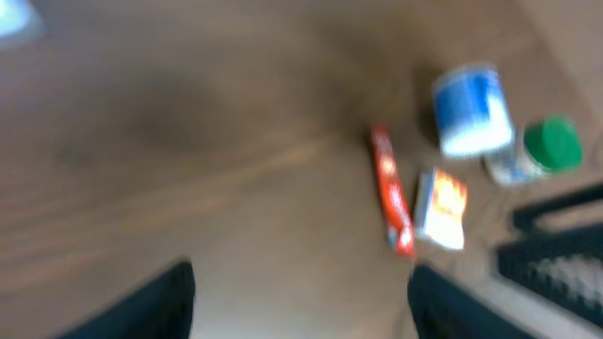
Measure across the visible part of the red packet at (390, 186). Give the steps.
Physical size ≈ 15.4 cm
Opposite edges: (378, 126), (405, 254)
Size in the image = √((405 − 378)² + (254 − 126)²) = 131 px
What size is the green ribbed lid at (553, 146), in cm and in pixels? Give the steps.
Physical size ≈ 6.2 cm
Opposite edges: (544, 121), (562, 170)
Size in the image = √((562 − 544)² + (170 − 121)²) = 52 px
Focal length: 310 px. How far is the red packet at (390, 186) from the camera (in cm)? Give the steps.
Depth = focal length × physical size ÷ size in the image = 310 × 15.4 ÷ 131 = 36.4 cm
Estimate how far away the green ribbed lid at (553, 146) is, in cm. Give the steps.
Depth = focal length × physical size ÷ size in the image = 310 × 6.2 ÷ 52 = 37.0 cm
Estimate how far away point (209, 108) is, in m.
0.32
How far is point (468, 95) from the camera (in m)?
0.36
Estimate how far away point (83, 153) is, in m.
0.27
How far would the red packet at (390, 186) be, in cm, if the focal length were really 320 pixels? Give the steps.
Depth = focal length × physical size ÷ size in the image = 320 × 15.4 ÷ 131 = 37.6 cm
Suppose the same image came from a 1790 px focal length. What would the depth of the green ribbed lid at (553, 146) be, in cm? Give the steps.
Depth = focal length × physical size ÷ size in the image = 1790 × 6.2 ÷ 52 = 213.4 cm
